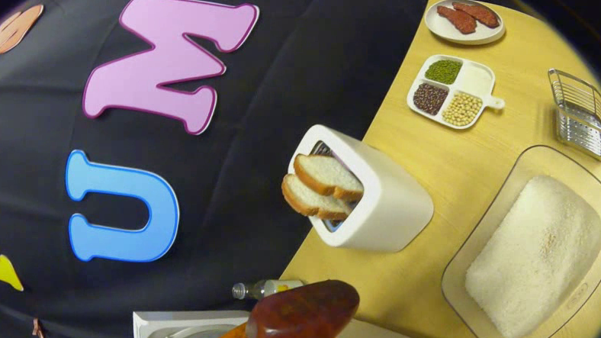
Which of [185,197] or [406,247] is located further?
[185,197]

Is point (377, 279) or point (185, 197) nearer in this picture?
point (377, 279)

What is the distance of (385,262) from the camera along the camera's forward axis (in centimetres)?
40.2

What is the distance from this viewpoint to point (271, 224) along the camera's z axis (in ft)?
2.071

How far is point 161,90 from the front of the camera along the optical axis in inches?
17.02

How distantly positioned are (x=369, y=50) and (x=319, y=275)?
669 mm

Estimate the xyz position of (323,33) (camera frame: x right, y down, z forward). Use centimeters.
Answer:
(6.7, -38.1, 51.5)

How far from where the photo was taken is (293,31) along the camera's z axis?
0.489m

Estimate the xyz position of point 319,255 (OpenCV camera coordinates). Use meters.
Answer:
(0.051, 0.233, 0.557)

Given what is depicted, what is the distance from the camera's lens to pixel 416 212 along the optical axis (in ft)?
1.068

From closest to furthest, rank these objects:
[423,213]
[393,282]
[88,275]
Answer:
[423,213] → [393,282] → [88,275]

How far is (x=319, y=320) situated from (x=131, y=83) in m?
0.555

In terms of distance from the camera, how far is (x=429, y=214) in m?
0.346

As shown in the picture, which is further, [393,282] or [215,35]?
[215,35]

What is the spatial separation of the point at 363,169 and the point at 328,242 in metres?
0.125

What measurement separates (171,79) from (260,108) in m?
0.209

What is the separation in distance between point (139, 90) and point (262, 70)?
266mm

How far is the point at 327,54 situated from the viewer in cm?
53.9

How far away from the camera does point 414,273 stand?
345 millimetres

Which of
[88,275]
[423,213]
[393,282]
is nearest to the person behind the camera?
[423,213]

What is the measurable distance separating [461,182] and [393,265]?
0.203 metres

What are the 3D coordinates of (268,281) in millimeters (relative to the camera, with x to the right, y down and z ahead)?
(-68, 281, 485)

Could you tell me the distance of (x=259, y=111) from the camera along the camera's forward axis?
0.534 metres
